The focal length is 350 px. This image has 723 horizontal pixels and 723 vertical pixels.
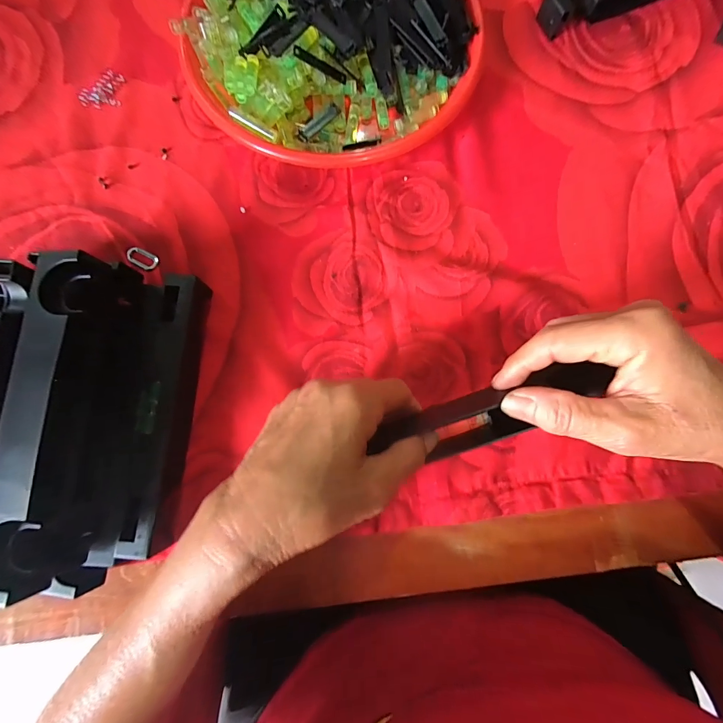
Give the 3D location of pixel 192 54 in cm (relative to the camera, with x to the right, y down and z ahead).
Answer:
(-14.0, -25.5, 29.1)

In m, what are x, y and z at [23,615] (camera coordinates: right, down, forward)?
(-0.238, 0.179, 0.248)

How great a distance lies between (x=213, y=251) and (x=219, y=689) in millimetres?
347

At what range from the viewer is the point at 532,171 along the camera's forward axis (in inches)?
12.17

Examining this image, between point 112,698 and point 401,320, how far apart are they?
26.9 cm

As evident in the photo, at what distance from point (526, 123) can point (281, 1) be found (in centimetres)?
22.4

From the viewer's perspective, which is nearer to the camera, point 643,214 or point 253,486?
point 253,486

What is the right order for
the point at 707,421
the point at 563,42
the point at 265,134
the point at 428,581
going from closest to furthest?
the point at 707,421 → the point at 428,581 → the point at 265,134 → the point at 563,42

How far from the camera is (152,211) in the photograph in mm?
297

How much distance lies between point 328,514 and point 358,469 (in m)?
0.03

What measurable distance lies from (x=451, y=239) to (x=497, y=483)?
0.20 metres

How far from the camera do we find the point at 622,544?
10.28 inches

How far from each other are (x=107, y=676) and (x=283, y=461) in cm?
12.9

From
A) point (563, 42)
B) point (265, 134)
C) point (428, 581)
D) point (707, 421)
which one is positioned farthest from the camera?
point (563, 42)

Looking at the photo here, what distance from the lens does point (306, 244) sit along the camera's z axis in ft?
0.97

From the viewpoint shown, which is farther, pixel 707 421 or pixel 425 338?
pixel 425 338

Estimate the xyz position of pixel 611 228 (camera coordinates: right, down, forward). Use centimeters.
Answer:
(21.4, -11.5, 30.2)

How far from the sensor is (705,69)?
0.32 metres

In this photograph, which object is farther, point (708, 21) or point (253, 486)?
point (708, 21)

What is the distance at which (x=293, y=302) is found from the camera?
0.29 m

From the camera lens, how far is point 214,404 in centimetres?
27.1

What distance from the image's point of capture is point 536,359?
0.20 m

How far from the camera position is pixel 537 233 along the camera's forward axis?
30.1 centimetres
